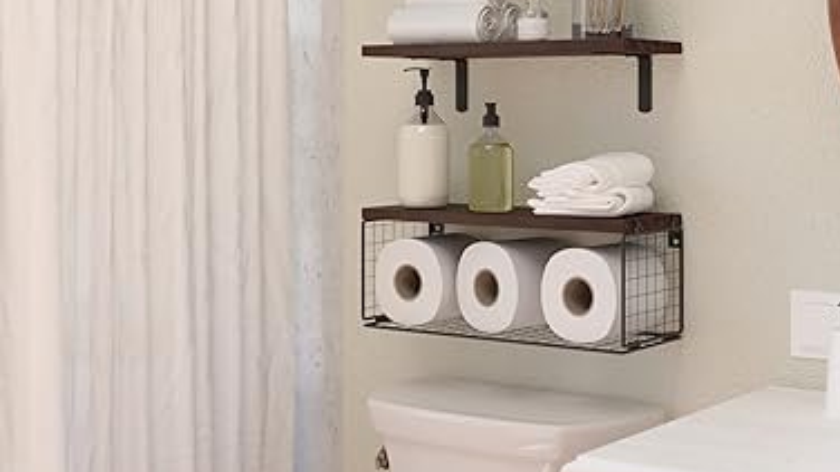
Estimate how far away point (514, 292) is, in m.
2.46
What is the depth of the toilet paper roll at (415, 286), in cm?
254.9
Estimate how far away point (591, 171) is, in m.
2.36
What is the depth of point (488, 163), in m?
2.50
